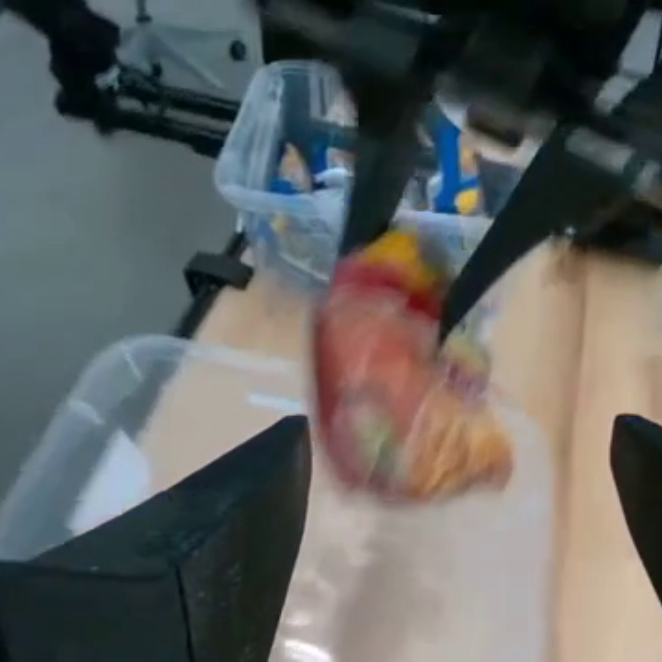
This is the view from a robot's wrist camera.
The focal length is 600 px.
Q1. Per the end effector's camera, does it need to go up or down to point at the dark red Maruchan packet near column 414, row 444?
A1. down

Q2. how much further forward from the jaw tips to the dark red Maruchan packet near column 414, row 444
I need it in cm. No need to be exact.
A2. 6

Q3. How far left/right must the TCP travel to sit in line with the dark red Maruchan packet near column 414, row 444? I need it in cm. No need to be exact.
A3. left by 1

